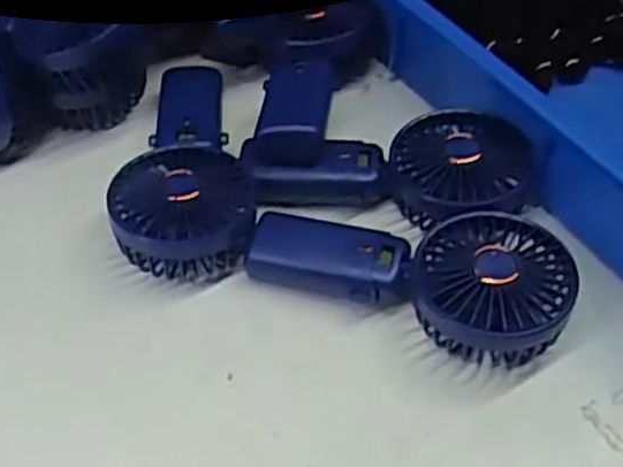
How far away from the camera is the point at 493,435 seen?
0.43 metres

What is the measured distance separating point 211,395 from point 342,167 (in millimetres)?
164

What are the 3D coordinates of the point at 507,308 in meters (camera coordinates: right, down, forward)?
(0.104, 0.040, 0.430)

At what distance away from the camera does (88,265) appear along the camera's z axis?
19.15 inches

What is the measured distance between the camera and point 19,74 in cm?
50.9

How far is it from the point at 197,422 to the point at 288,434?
49 mm

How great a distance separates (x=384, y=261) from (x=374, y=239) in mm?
15

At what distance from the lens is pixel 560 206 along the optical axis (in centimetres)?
51.3

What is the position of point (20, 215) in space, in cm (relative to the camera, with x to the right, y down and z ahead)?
(-18.6, -1.1, 50.6)

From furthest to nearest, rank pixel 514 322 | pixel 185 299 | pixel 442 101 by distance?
pixel 442 101
pixel 185 299
pixel 514 322

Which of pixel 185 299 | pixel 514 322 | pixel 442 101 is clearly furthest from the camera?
pixel 442 101

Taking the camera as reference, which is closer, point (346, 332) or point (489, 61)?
point (346, 332)

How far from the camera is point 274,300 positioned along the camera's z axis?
0.47 meters

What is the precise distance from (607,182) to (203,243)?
23.3cm

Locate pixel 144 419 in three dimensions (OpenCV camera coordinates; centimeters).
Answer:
(-8.9, 9.9, 42.5)

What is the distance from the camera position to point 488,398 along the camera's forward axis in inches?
17.44

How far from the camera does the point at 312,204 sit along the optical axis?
521 millimetres

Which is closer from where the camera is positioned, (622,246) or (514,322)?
(514,322)

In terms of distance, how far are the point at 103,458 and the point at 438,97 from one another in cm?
33.1

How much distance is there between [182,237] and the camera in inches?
18.42

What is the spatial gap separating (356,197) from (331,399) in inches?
5.39

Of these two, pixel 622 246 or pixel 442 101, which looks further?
pixel 442 101

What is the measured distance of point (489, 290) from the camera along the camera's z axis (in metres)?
0.44
